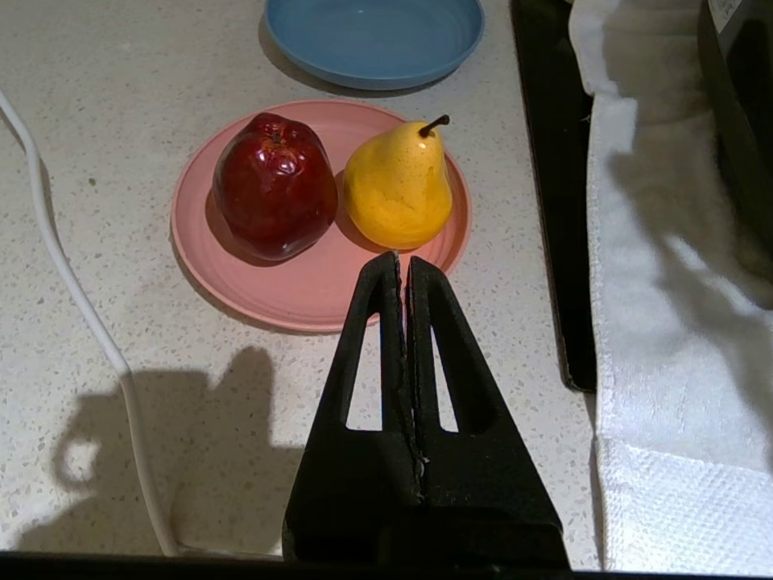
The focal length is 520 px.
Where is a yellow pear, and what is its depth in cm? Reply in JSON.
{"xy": [395, 171], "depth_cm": 27.4}
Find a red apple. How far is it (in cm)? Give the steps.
Location: (274, 188)
Edges: (244, 127), (307, 247)
Size in pixels = √((307 − 244)² + (247 − 127)²) = 136 px
Actual size ≈ 7.1 cm
Depth = focal length × actual size ÷ size in pixels = 520 × 7.1 ÷ 136 = 27.1 cm
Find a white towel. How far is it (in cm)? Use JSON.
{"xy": [728, 367], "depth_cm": 29.5}
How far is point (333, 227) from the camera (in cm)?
32.1
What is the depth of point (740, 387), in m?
0.289
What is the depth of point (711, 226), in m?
0.351
